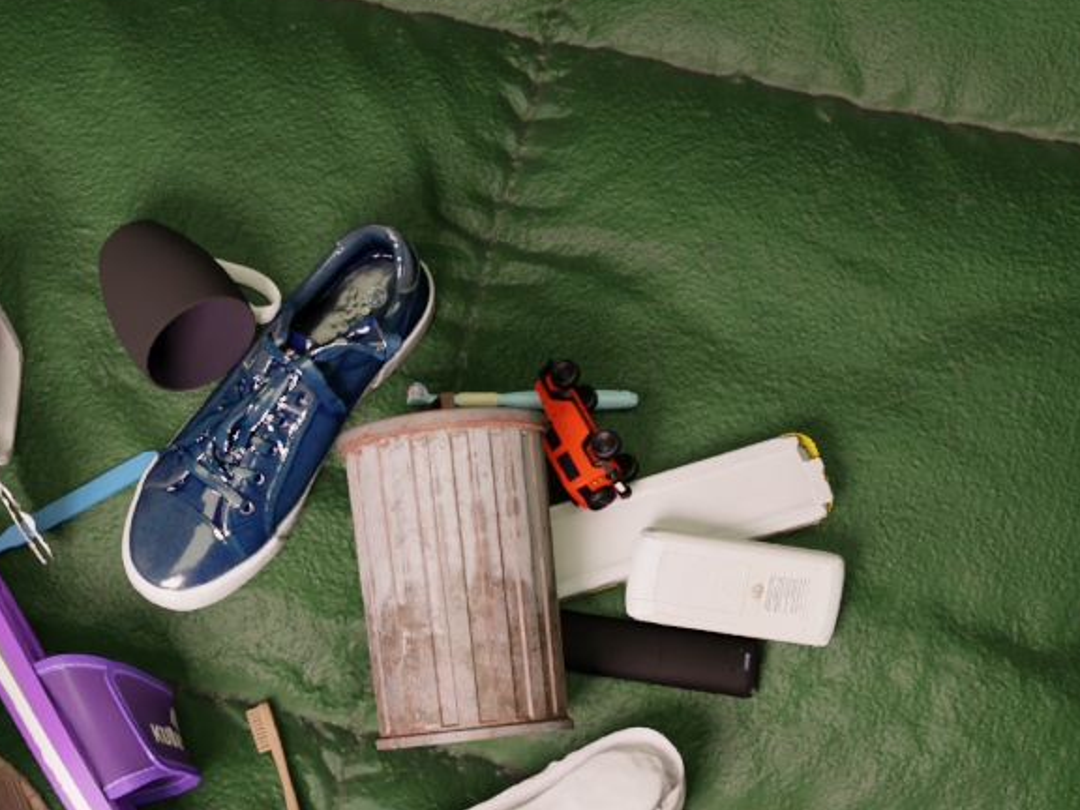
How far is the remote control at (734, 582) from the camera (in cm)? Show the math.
Edge pixels: (628, 572), (840, 602)
Actual size across the line of sight ≈ 13.7 cm
Size in the image = √((840 - 628)² + (602 - 572)²) = 214 px
Focal length ≈ 1720 px
Distance = focal length · actual size / size in the image = 1720 · 13.7 / 214 = 110.1 cm
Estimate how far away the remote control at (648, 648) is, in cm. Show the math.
Edge pixels: (562, 638), (761, 668)
Actual size across the line of sight ≈ 13.0 cm
Size in the image = √((761 - 562)² + (668 - 638)²) = 201 px
Distance = focal length · actual size / size in the image = 1720 · 13.0 / 201 = 111.2 cm
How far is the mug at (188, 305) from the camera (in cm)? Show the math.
Edge pixels: (98, 256), (255, 337)
Actual size across the line of sight ≈ 11.8 cm
Size in the image = √((255 - 98)² + (337 - 256)²) = 177 px
Distance = focal length · actual size / size in the image = 1720 · 11.8 / 177 = 114.7 cm
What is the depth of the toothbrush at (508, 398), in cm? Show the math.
Edge pixels: (406, 393), (640, 398)
Actual size across the line of sight ≈ 15.7 cm
Size in the image = √((640 - 406)² + (398 - 393)²) = 234 px
Distance = focal length · actual size / size in the image = 1720 · 15.7 / 234 = 115.4 cm
